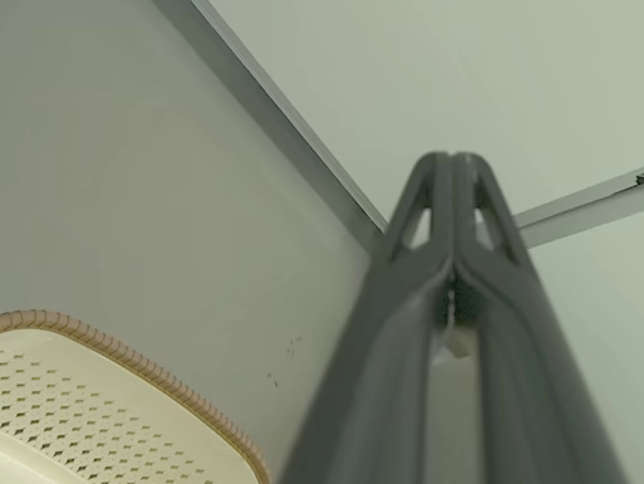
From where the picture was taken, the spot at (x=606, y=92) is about 749 mm away.
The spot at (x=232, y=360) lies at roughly 757 mm from the camera.
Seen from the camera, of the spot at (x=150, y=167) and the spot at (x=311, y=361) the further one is the spot at (x=311, y=361).
